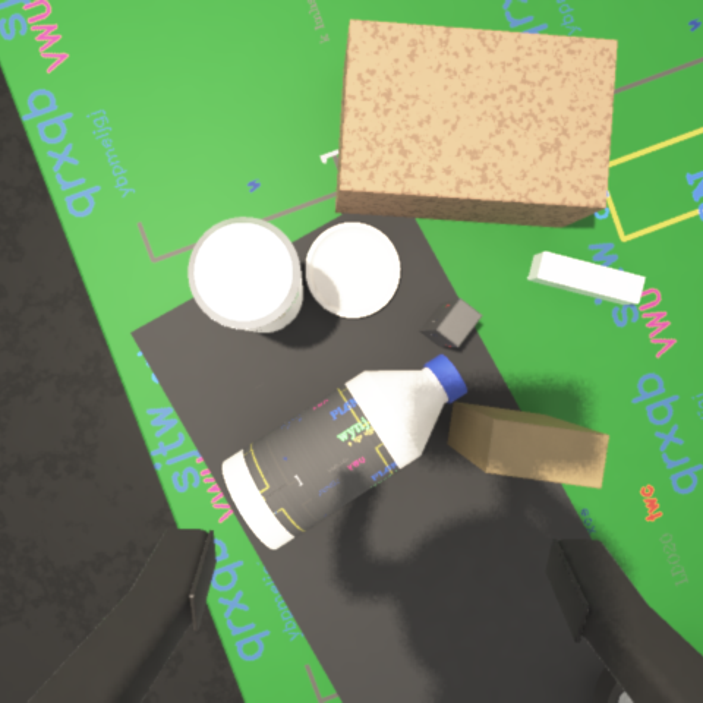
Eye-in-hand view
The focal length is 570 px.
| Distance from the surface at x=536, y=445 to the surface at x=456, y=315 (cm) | 8.9cm |
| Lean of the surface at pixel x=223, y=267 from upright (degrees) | 90 degrees |
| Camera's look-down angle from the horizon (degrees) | 85 degrees |
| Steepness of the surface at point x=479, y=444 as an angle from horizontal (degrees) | 90 degrees |
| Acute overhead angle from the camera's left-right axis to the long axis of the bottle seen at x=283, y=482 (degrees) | 33 degrees |
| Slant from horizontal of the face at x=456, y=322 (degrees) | 1 degree |
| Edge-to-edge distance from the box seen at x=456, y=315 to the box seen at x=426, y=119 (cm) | 5.9cm |
